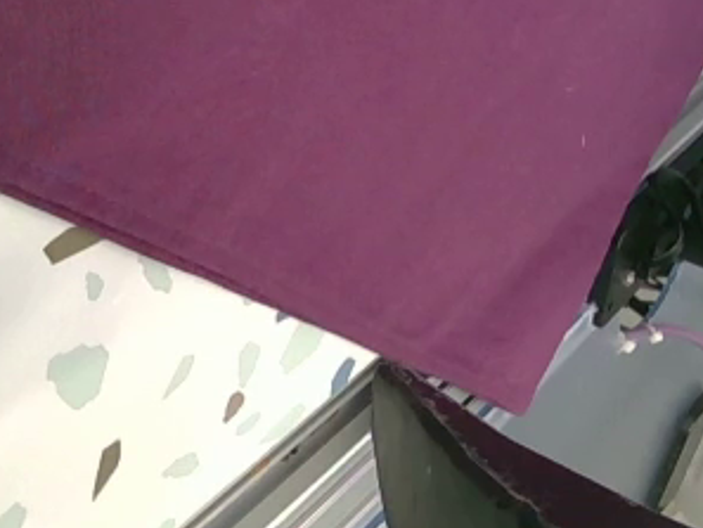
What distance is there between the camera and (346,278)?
0.304m

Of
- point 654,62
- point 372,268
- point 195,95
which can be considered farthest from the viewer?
point 654,62

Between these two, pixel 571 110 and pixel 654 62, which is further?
pixel 654 62

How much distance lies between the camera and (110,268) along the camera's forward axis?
0.216m

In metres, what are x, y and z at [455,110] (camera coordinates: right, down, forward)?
(0.034, -0.052, 0.316)

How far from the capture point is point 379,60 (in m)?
0.266

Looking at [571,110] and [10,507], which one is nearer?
[10,507]

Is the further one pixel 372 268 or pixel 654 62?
pixel 654 62

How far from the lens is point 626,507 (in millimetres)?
97

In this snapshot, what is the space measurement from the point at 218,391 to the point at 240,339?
0.058ft

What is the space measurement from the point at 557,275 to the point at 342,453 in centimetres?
15.8

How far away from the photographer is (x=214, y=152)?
0.223 m

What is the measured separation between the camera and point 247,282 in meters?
0.258

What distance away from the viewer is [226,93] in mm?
218

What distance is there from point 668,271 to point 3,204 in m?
0.499

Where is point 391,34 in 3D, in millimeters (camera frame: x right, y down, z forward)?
(11, -66, 266)

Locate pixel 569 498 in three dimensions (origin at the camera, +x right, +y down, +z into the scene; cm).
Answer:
(2.1, 2.3, 9.6)

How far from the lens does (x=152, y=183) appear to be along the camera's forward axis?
210mm

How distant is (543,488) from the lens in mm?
99

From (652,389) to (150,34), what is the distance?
0.657 m

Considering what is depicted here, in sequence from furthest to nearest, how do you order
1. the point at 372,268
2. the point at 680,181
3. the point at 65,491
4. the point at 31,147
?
1. the point at 680,181
2. the point at 372,268
3. the point at 65,491
4. the point at 31,147

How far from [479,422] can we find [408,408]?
0.010 meters

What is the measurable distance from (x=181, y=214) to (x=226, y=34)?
45 millimetres
